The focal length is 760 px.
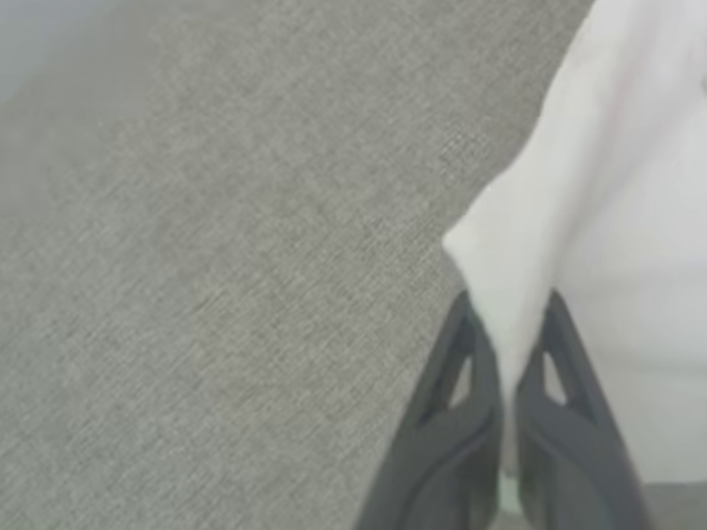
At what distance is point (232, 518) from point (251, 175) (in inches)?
4.32

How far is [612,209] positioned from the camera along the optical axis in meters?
0.124

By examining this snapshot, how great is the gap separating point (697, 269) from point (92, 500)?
19.9 centimetres

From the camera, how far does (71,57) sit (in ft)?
1.072

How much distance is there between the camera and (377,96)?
0.850 ft

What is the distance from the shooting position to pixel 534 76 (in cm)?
23.9

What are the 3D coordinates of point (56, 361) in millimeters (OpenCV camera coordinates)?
(-94, 31, 273)

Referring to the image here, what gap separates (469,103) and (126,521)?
6.49 inches

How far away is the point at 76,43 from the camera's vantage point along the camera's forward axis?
33.0 centimetres

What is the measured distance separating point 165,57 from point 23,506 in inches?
6.39

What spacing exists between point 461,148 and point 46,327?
0.151 metres

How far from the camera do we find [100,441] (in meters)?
0.256

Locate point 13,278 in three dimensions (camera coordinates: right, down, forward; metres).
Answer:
(-0.115, 0.005, 0.293)

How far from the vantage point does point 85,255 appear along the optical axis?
0.284 metres

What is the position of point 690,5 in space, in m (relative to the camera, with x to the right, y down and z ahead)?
(0.061, -0.048, 0.128)

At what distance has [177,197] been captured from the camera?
0.909 ft

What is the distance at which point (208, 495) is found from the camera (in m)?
0.236

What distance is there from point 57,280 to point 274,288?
82 millimetres
